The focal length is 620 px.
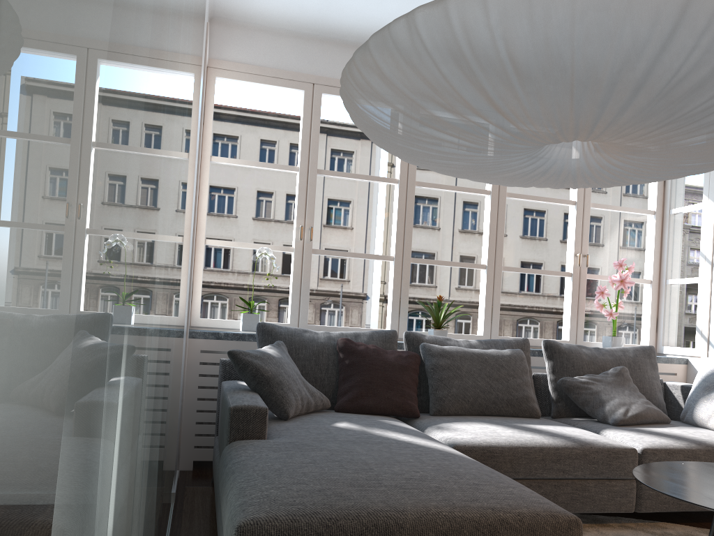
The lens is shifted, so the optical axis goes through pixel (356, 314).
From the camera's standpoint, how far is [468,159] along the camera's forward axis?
1958 mm

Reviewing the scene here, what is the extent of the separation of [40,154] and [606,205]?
484cm

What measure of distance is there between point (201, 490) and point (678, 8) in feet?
9.36

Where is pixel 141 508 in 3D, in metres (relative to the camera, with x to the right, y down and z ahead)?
(-0.36, 0.33, 1.04)

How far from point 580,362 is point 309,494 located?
260 centimetres

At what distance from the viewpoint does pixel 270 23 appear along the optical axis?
394cm

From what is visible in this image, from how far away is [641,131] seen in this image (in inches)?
63.5

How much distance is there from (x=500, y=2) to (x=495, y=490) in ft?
4.30

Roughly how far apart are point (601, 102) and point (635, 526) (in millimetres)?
2284

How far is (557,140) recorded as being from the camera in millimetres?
1735

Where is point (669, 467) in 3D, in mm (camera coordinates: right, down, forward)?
(1084, 531, 2142)

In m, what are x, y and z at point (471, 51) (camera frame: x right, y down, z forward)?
(0.26, -0.60, 1.40)

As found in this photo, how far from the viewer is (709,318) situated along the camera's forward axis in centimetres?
424

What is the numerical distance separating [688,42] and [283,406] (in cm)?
213

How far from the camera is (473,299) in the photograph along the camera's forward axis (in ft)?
175

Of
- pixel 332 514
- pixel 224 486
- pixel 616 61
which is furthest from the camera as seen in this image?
pixel 224 486

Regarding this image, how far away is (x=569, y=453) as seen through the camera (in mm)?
2812

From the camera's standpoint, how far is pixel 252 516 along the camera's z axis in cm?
153

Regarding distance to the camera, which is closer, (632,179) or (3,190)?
(3,190)

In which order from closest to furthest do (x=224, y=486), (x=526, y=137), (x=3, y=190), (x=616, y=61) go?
(x=3, y=190) < (x=616, y=61) < (x=526, y=137) < (x=224, y=486)

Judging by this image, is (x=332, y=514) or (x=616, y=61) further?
(x=332, y=514)

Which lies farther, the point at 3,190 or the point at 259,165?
the point at 259,165

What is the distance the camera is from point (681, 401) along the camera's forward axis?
3.93m
